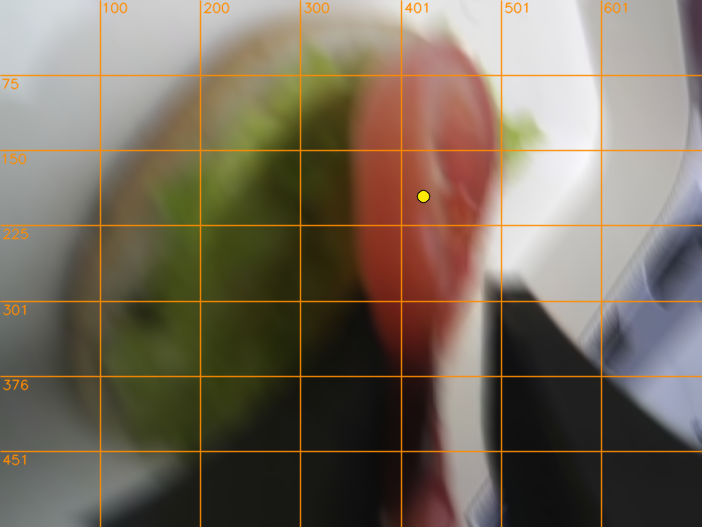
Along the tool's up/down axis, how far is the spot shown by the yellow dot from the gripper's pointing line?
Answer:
A correction of 0.031 metres up.
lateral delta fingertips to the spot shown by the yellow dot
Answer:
0.003 metres left.
